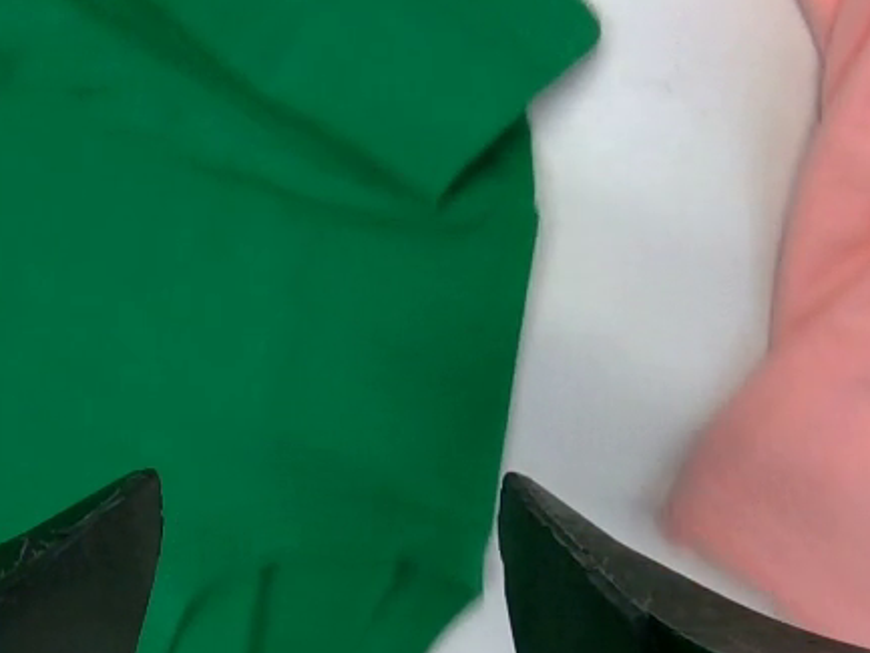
Measured from the fingertips, the green sleeve located at (378, 57) is 5.7 inches away.
Measured from the fingertips, the pink shirt located at (862, 318) is 7.8 inches away.
